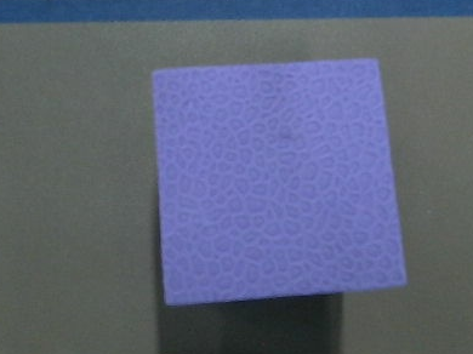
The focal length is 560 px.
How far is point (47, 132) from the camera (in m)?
0.20
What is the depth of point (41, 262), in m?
0.20
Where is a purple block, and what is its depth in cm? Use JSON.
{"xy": [279, 197], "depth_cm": 14.2}
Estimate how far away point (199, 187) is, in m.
0.14
